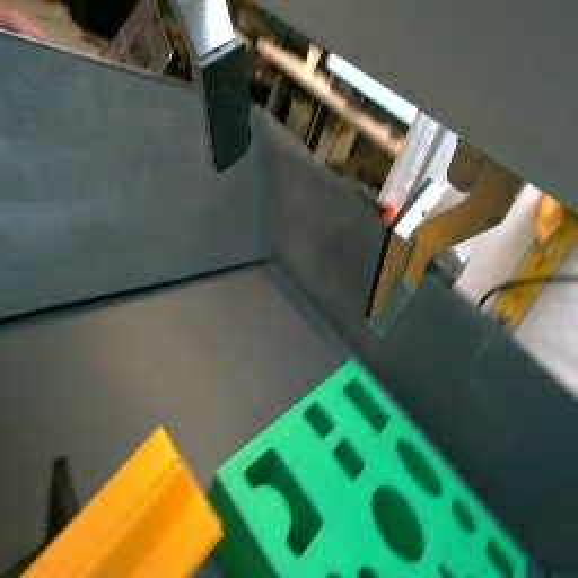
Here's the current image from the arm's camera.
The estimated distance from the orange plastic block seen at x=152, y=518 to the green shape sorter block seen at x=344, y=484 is 200 millimeters.
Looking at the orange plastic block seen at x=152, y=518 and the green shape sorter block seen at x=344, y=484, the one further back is the green shape sorter block.
